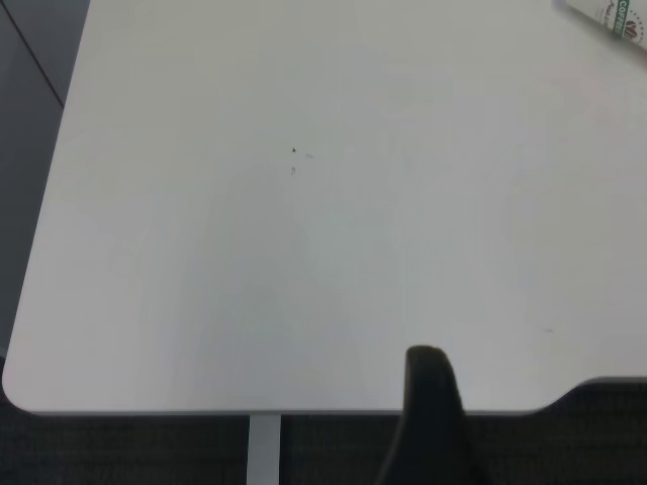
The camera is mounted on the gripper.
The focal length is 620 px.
Where along the depth axis is the surface at (180, 258), counting from the camera?
Answer: Estimated at 515 mm.
I'd like the distance from the camera to the surface at (198, 60).
Answer: Somewhere near 606 mm.
Does the surface at (67, 369) appear closer to the camera than the surface at (248, 86) in this picture? Return a boolean.
Answer: true
Depth of the surface at (462, 182) from the viewer?
Answer: Roughly 545 mm.
Quick one: depth of the surface at (433, 17)?
Answer: Roughly 627 mm from the viewpoint.
the surface at (331, 252) further than 700 mm from cam
Return a boolean.
Answer: false
